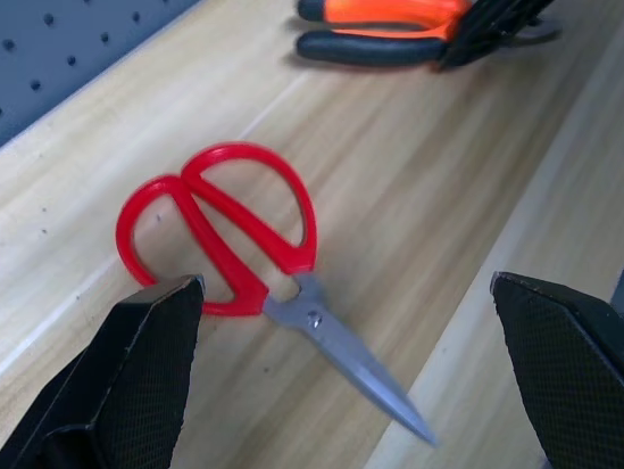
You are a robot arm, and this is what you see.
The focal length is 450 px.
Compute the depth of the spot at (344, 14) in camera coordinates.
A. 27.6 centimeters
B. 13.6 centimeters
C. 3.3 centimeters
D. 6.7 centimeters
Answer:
A
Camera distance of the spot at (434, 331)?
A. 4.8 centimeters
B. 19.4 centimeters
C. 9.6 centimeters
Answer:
B
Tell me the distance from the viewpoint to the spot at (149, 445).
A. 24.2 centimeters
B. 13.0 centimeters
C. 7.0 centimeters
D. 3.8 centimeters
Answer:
C
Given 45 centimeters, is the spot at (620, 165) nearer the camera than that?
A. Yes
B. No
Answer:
A
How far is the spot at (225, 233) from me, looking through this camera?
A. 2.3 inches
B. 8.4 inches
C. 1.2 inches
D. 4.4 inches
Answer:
B
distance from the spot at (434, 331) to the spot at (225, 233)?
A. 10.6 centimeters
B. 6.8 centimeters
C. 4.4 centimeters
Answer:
A
